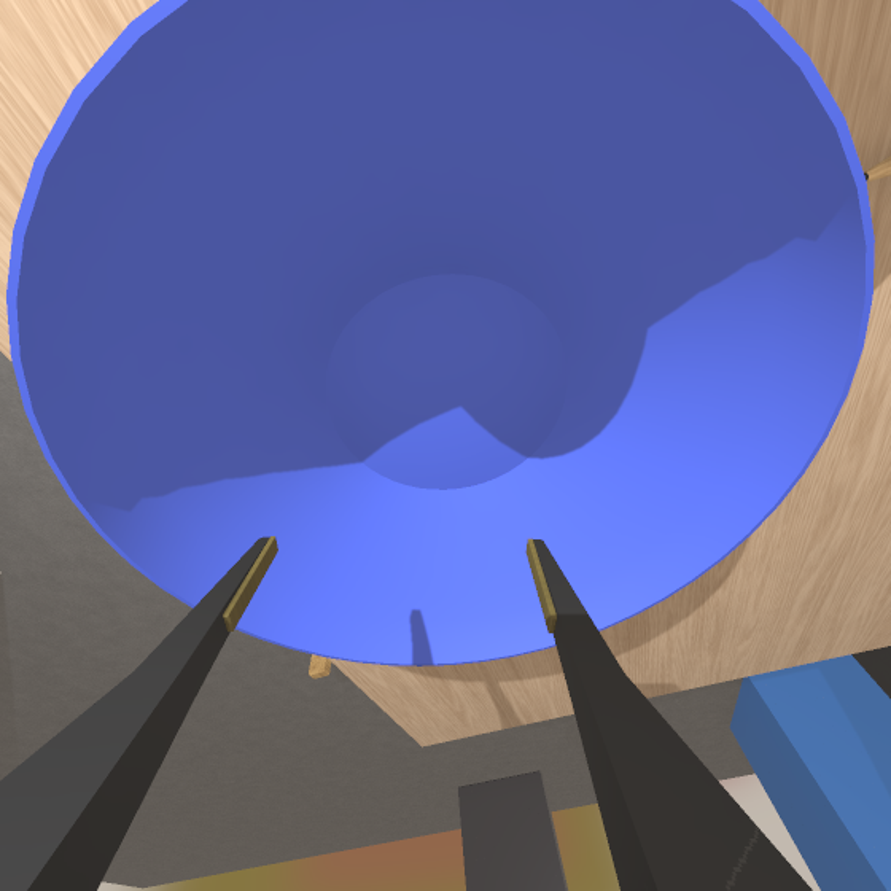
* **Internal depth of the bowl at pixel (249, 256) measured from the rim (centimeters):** 5.4
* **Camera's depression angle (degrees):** 54
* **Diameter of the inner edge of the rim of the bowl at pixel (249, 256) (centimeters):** 23.0
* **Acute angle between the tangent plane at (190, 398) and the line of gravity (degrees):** 52
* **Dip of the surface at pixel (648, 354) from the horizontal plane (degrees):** 36
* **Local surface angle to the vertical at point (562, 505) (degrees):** 55
